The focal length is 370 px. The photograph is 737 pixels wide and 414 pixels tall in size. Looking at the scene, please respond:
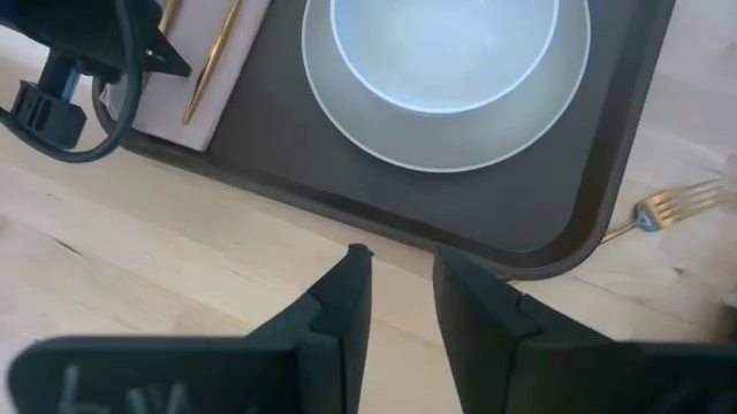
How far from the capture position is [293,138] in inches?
13.13

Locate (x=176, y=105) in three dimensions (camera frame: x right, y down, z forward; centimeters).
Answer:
(-17.6, -9.4, 34.2)

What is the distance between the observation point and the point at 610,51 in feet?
1.022

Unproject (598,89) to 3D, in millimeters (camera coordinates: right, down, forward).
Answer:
(196, -99, 310)

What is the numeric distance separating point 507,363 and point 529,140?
257mm

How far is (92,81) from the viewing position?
35.3cm

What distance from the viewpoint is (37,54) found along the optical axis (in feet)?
1.216

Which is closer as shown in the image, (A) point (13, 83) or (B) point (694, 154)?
(B) point (694, 154)

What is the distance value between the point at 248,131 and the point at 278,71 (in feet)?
0.204

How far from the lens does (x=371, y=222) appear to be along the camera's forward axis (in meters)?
0.308

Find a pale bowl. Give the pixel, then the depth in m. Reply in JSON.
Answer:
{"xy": [443, 46], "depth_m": 0.303}

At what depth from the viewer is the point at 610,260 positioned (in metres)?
0.296

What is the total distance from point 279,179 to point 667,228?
1.061 feet

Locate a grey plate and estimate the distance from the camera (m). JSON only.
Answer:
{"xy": [346, 105], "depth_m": 0.304}

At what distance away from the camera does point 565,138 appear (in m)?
0.309

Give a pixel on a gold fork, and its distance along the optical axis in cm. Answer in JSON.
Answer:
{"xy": [674, 207], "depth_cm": 29.3}

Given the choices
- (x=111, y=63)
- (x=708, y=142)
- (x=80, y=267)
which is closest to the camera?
(x=111, y=63)

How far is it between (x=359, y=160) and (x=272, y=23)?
0.158 m

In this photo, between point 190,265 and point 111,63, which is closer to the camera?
point 111,63

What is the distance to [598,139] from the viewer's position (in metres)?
0.304
